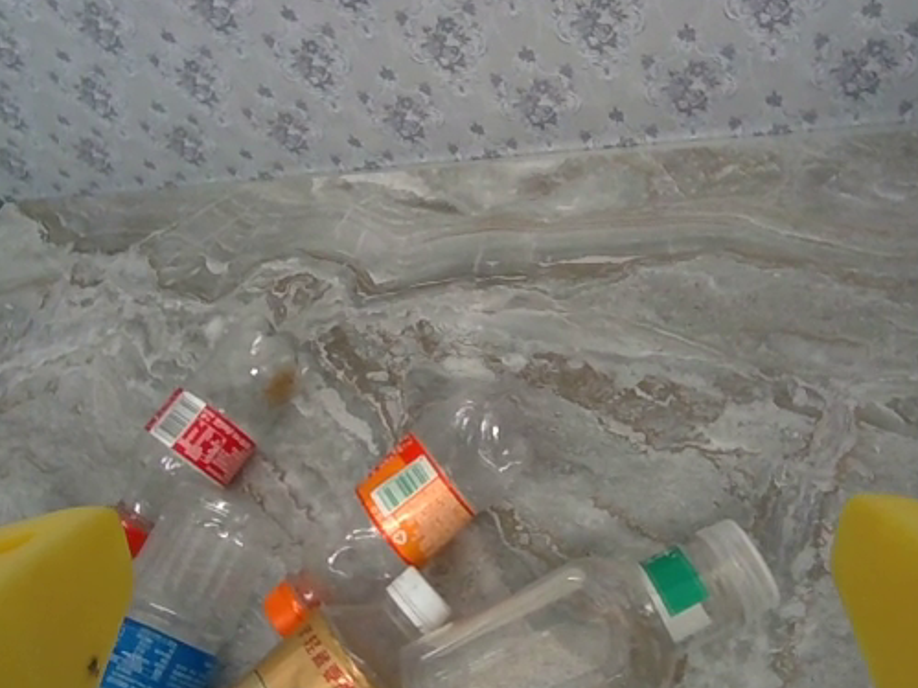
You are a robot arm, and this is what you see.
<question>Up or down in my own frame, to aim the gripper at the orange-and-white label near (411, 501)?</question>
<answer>down</answer>
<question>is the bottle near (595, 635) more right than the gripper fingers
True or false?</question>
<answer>true</answer>
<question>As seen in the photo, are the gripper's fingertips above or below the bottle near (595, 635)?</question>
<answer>above</answer>
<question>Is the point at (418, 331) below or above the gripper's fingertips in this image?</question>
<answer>above</answer>
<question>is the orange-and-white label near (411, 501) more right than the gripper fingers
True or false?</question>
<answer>false</answer>
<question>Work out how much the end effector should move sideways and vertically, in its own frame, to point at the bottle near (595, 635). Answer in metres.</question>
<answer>0.058m right, 0.235m down</answer>
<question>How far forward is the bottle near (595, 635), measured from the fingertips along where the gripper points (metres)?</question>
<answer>0.164m</answer>
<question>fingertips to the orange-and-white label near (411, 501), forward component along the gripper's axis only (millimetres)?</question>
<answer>200mm</answer>
